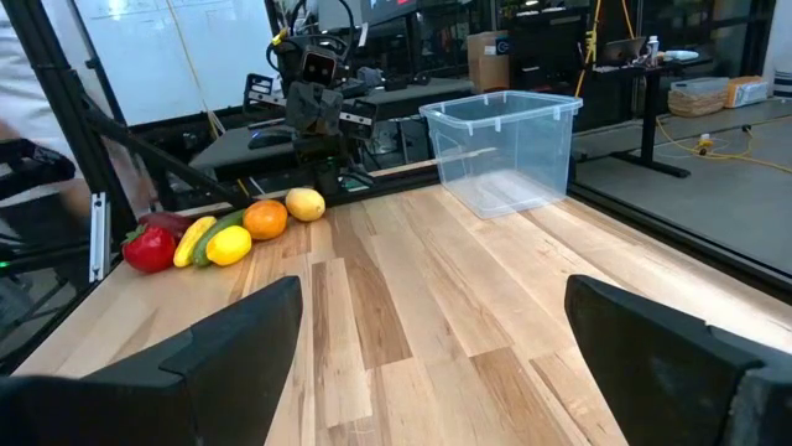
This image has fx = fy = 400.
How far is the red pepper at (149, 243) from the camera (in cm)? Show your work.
Real size: about 6.7 cm
Edge pixels: (143, 272), (153, 227)
Apparent size = sqrt((153 - 143)^2 + (272 - 227)^2) = 46 px
Distance = focal length * real size / apparent size = 400 * 6.7 / 46 = 58.3 cm
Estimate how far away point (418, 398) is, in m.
0.310
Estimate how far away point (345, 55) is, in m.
0.584
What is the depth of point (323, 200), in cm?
68.9
